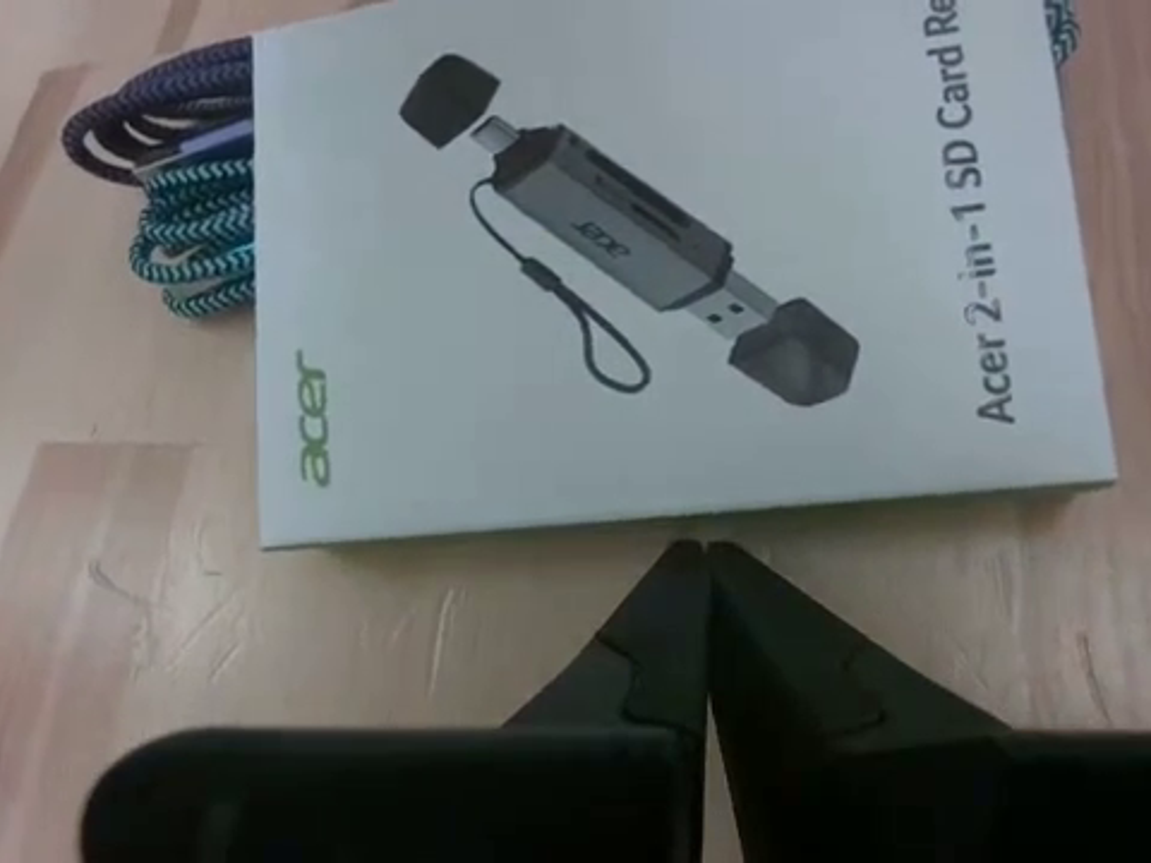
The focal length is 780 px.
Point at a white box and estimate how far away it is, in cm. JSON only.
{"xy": [802, 116], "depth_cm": 10.3}
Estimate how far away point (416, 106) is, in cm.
11.7
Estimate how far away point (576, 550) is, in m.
0.119
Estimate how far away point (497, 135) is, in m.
0.113
